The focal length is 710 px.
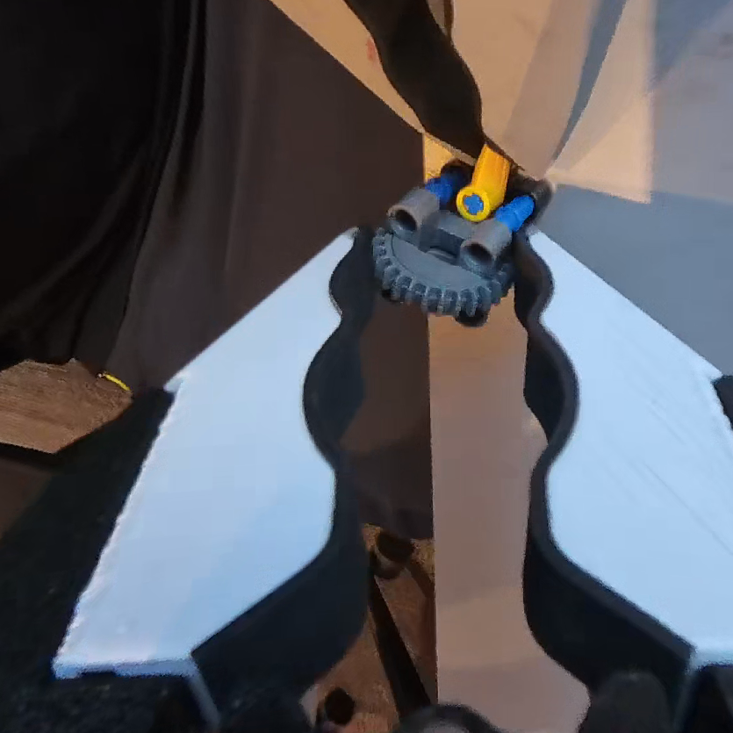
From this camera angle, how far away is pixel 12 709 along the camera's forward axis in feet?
0.213

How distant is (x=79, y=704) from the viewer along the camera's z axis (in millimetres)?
65

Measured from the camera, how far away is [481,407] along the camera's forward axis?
0.176 meters

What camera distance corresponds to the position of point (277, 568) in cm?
7.3

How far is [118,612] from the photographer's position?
0.071m

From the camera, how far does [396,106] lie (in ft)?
0.400

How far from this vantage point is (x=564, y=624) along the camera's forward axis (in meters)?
0.073

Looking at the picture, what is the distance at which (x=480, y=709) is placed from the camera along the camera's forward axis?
214mm

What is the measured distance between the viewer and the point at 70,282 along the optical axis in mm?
334
